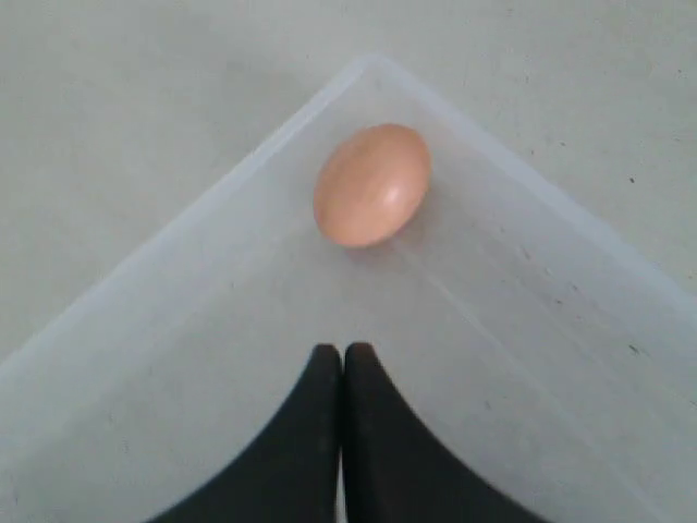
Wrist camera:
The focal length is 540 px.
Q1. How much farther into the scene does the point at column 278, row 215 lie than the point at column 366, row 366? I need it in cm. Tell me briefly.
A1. Just about 16.0 centimeters.

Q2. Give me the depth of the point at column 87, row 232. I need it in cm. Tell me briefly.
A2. Roughly 28.8 centimeters from the viewpoint.

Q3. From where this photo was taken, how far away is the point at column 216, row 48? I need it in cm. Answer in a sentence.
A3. The camera is 30.6 centimeters from the point at column 216, row 48.

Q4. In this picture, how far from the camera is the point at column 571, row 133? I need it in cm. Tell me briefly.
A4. Roughly 23.9 centimeters.

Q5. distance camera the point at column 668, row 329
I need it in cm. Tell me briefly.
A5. Around 20.9 centimeters.

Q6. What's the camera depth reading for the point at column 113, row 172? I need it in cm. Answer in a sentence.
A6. I'd say 29.6 centimeters.

